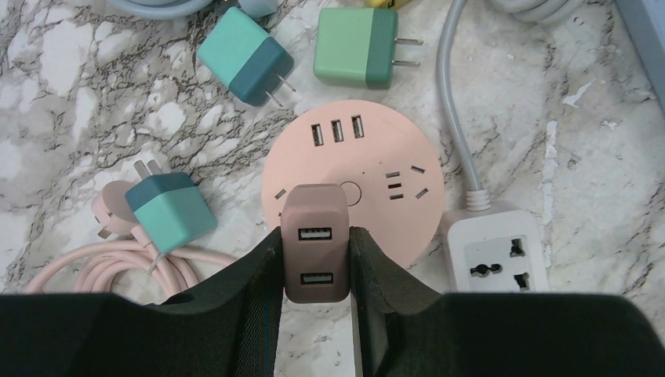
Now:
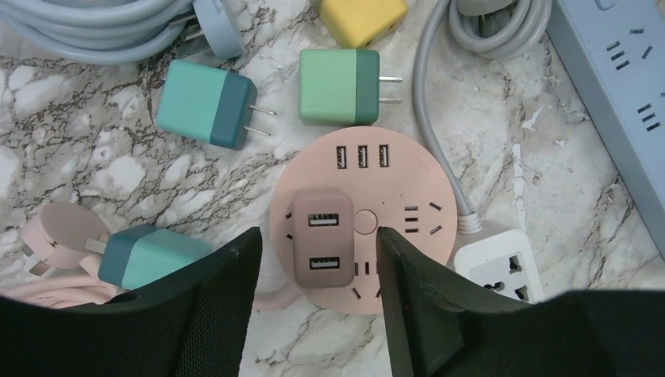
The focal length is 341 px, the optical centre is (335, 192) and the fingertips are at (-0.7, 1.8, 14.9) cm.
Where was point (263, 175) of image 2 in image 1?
[281, 129]
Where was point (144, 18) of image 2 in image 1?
out of view
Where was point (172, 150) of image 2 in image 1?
[208, 100]
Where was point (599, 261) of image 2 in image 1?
[643, 268]
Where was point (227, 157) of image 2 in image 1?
[252, 110]
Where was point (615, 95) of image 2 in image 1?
out of view
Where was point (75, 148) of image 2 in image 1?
[136, 93]
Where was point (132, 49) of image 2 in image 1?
[180, 5]
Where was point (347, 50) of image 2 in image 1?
[365, 9]
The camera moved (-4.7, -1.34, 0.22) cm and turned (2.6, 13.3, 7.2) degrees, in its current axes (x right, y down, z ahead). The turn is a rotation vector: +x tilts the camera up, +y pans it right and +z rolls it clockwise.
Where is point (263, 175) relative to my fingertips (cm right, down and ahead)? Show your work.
Same point in image 1: (281, 129)
Lens distortion: small
Corrected for the turn = (281, 129) rotated by (-2.6, -13.3, -7.2) degrees = (189, 154)
Shift in x = 189 - 263 = -74 px
Pixels from centre = 189 - 335 = -146 px
Depth = (focal length × move right - pixels from centre × move ahead) / shift = (341 × (-4.7) - (-146) × 0.22) / (-74) = (-1602.7 - (-32.12)) / (-74) = -1570.58 / (-74) = 21.2 cm
Right of the camera = (x - centre x) × depth / focal length = (263 - 335) × 21.2 / 341 = -4.5 cm
Down from the camera = (y - centre y) × depth / focal length = (175 - 192) × 21.2 / 341 = -1.1 cm
From the fingertips = (right, down, depth) - fingertips = (-4.5, -1.1, 21.2) - (-0.7, 1.8, 14.9) = (-3.8, -2.9, 6.3) cm
Would the fingertips close on that exact spot? no
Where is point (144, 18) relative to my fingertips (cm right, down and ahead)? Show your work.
Same point in image 1: out of view, so can't triangulate
Estimated depth ≈ 15.9 cm
Right of the camera = (x - centre x) × depth / focal length = (144 - 335) × 15.9 / 341 = -8.9 cm
Down from the camera = (y - centre y) × depth / focal length = (18 - 192) × 15.9 / 341 = -8.1 cm
From the fingertips = (right, down, depth) - fingertips = (-8.9, -8.1, 15.9) - (-0.7, 1.8, 14.9) = (-8.2, -9.9, 1.0) cm
Would the fingertips close on that exact spot? no
